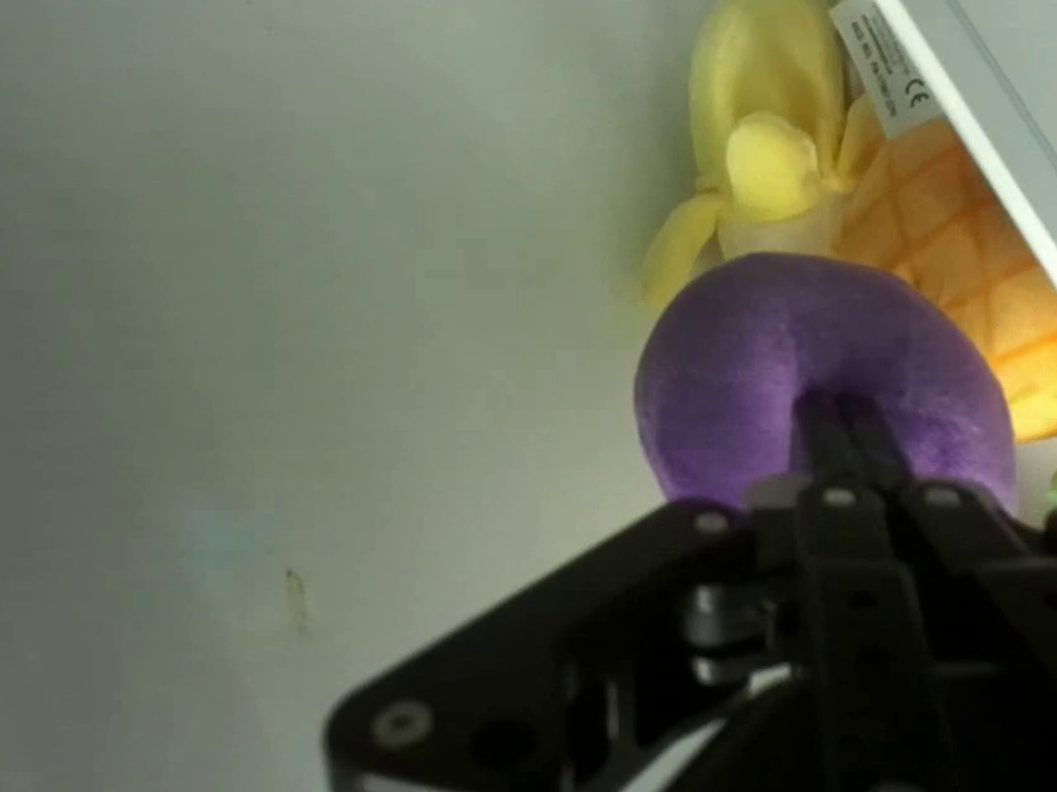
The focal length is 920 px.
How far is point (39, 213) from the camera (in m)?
0.27
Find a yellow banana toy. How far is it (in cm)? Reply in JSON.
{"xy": [766, 76], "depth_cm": 31.2}
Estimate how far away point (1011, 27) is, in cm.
23.1
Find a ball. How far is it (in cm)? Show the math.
Location: (720, 376)
Endpoints: (634, 378), (998, 383)
Size in pixels = √((998 − 634)² + (383 − 378)²) = 364 px
Physical size ≈ 6.9 cm
Depth = focal length × physical size ÷ size in pixels = 920 × 6.9 ÷ 364 = 17.4 cm
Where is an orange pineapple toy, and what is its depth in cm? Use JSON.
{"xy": [972, 252], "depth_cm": 24.5}
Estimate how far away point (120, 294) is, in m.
0.27
